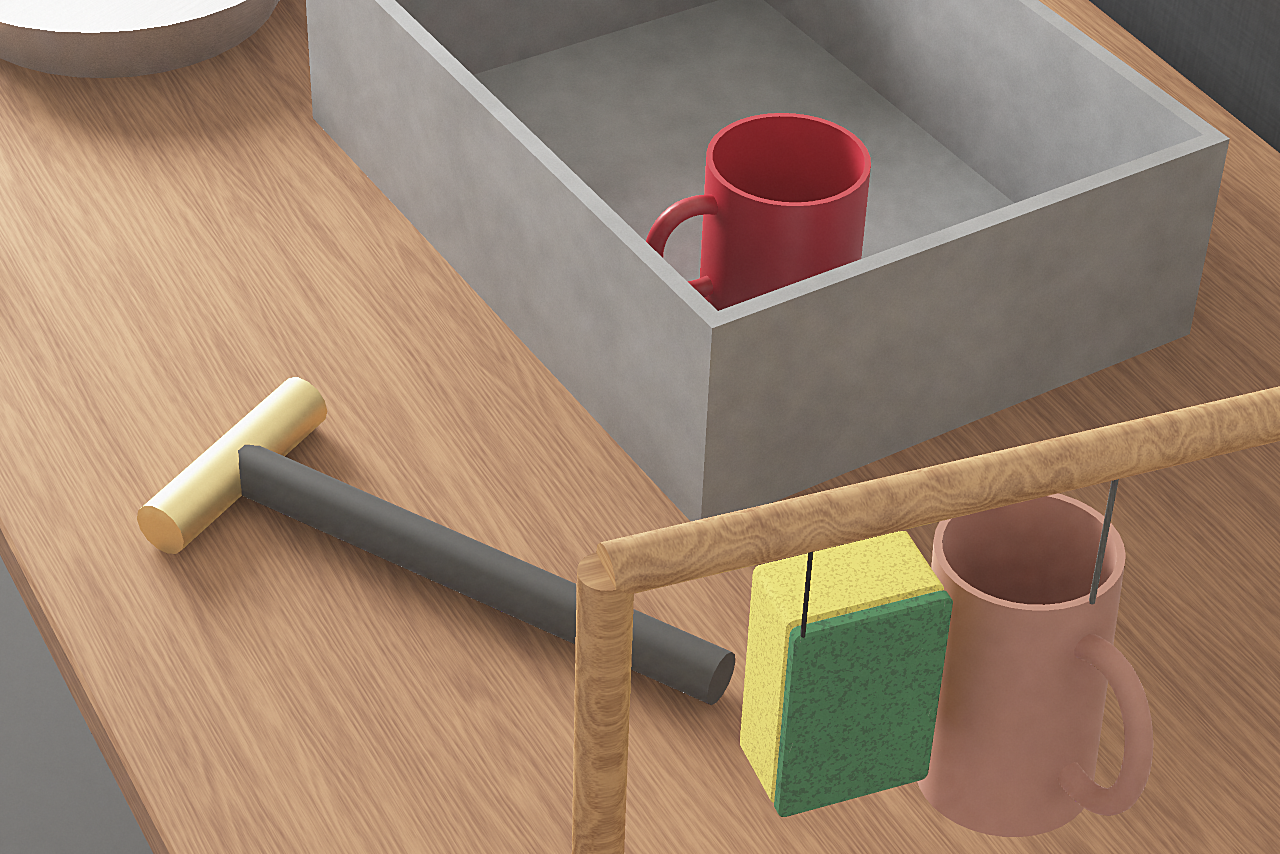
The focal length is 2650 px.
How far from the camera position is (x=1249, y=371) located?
1.338 meters

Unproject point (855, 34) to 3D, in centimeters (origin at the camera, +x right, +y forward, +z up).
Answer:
(12.4, 152.2, 22.5)

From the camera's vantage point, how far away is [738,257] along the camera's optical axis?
4.293ft

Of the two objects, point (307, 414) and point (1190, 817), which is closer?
point (1190, 817)

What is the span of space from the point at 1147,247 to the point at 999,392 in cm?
10.1

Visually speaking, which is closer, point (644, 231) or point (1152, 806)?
point (1152, 806)

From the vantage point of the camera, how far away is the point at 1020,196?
1434mm

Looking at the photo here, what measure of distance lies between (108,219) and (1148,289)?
0.545 metres

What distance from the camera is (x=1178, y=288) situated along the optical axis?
4.370 feet

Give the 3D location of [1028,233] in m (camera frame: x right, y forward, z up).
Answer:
(0.182, 1.240, 0.091)

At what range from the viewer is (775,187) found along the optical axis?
1.367 m

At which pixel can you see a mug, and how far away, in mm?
(770, 231), 1290 mm

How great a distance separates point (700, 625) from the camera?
1.186 metres

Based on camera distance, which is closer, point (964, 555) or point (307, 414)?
point (964, 555)

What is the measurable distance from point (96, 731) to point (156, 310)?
278mm

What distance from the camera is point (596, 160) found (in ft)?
4.792

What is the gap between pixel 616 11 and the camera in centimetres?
155.6

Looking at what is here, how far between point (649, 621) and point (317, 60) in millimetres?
455

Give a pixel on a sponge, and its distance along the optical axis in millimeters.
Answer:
(844, 672), 890 millimeters
